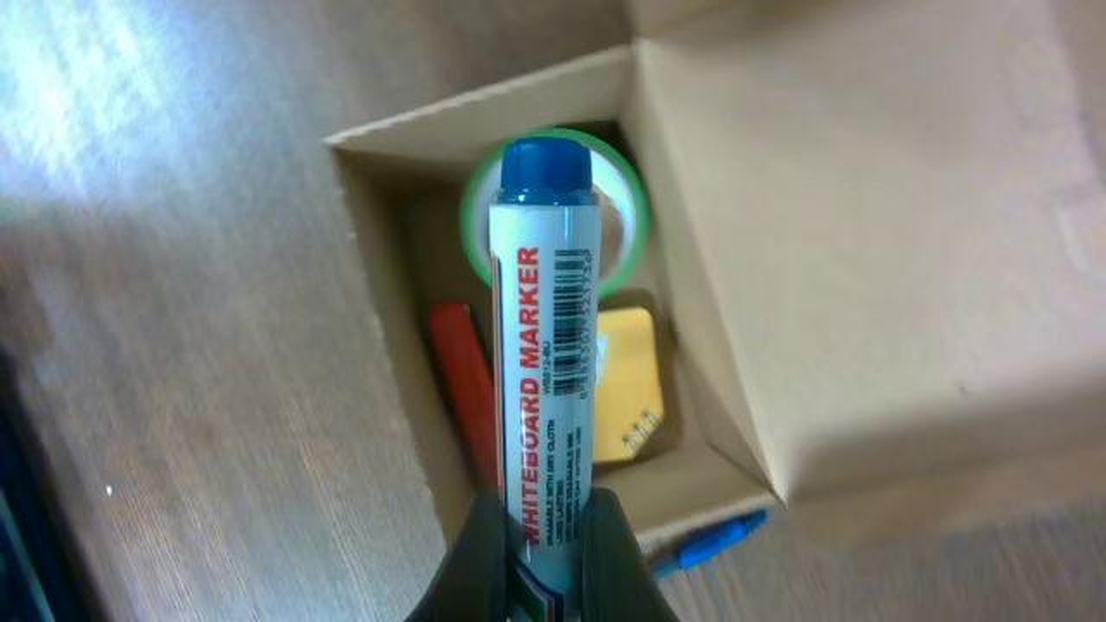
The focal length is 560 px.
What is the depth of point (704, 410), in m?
0.298
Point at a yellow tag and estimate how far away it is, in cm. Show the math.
Position in the image: (628, 386)
Opposite edges: (627, 457), (631, 307)
Size in the image = sqrt((631 - 627)^2 + (457 - 307)^2) = 150 px
Real size: about 8.1 cm
Distance from the camera = focal length * real size / size in the image = 560 * 8.1 / 150 = 30.2 cm
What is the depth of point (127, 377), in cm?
32.8
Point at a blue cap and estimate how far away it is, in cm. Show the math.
Position in the image: (546, 163)
Opposite edges: (503, 165), (590, 165)
Size in the image = 590 - 503 = 87 px
Real size: about 1.2 cm
Distance from the camera = focal length * real size / size in the image = 560 * 1.2 / 87 = 7.7 cm
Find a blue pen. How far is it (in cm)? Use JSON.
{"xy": [731, 533], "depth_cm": 30.6}
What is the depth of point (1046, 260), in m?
0.190
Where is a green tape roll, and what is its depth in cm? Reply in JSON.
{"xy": [616, 180], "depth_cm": 27.8}
